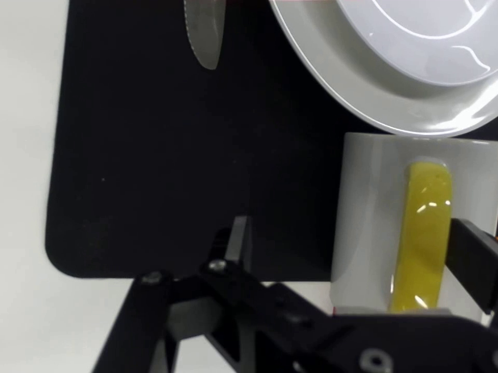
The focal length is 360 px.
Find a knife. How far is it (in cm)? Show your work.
Position in the image: (205, 36)
Endpoints: (187, 34), (222, 34)
Span in the image = 222 - 187 = 35 px
Physical span ≈ 1.8 cm
Distance = focal length * physical span / span in the image = 360 * 1.8 / 35 = 18.5 cm
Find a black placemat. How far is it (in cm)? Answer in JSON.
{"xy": [157, 156], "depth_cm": 18.4}
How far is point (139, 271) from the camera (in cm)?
19.1
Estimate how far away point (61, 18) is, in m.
0.158
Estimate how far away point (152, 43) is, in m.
0.173
